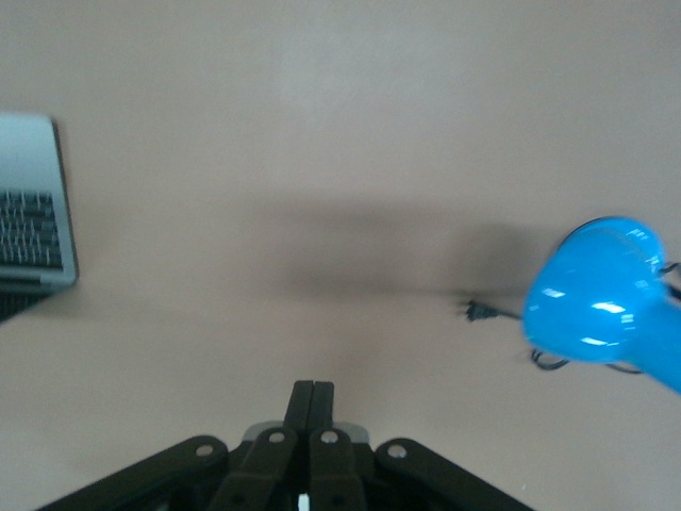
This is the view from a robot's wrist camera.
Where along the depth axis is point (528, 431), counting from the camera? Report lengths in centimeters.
61.7 centimeters
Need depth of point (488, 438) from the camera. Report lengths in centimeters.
62.2 centimeters
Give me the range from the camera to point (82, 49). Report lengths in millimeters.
465 millimeters
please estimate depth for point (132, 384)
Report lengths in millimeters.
606 millimeters
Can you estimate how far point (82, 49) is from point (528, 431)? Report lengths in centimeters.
77.9 centimeters
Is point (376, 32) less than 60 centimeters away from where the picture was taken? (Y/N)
Y
